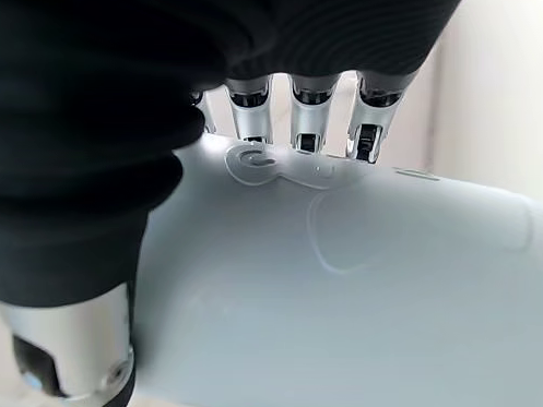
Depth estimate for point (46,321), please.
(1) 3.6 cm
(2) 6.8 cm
(2) 6.8 cm
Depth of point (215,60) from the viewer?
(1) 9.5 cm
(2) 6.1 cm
(2) 6.1 cm
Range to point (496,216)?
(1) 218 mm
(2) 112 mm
(2) 112 mm
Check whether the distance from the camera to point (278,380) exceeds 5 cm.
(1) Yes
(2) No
(1) Yes
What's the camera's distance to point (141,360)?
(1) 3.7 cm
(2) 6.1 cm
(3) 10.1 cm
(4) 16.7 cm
(3) 10.1 cm
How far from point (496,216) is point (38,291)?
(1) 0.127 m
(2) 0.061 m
(1) 0.127 m
